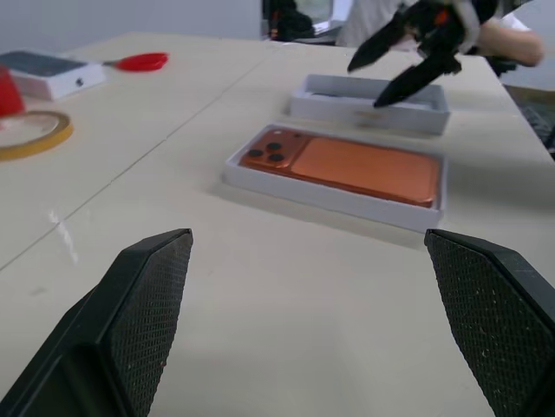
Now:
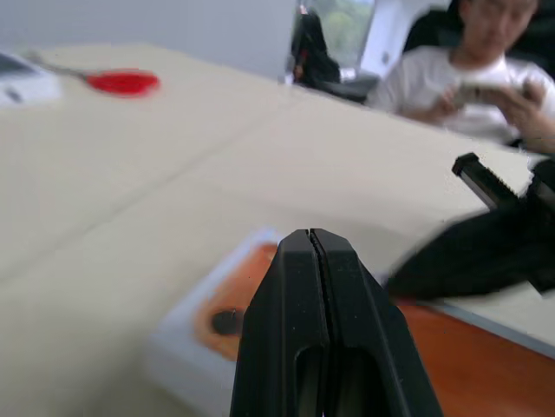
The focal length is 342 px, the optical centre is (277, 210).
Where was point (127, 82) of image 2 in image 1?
[146, 61]
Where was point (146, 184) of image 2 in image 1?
[189, 113]
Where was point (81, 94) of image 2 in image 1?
[118, 75]
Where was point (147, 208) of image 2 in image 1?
[196, 123]
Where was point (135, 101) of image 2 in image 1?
[157, 72]
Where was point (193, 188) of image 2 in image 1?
[219, 110]
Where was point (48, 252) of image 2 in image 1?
[152, 148]
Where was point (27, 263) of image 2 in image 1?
[144, 153]
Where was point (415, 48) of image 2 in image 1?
out of view
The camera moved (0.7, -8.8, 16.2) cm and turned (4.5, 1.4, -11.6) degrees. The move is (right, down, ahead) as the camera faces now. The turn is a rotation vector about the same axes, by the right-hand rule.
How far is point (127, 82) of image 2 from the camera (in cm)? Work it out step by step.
Match in image 1: (146, 61)
Lens distortion: small
Corrected for the turn = (146, 61) rotated by (-4.5, -1.4, 11.6) degrees = (170, 67)
Parallax in x = 170 - 127 = 43 px
Pixels from centre = 170 - 277 = -107 px
Depth = (focal length · move right - pixels from centre · move ahead) / parallax = (342 · 0.7 - (-107) · 16.2) / 43 = (239.4 - (-1733.4)) / 43 = 1972.8 / 43 = 45.9 cm
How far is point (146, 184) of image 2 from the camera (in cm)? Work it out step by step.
Match in image 1: (189, 113)
Lens distortion: small
Corrected for the turn = (189, 113) rotated by (-4.5, -1.4, 11.6) degrees = (200, 125)
Parallax in y = 125 - 184 = -59 px
Pixels from centre = 125 - 210 = -85 px
Depth = (focal length · move down - pixels from centre · move ahead) / parallax = (342 · (-8.8) - (-85) · 16.2) / (-59) = (-3009.6 - (-1377)) / (-59) = -1632.6 / (-59) = 27.7 cm
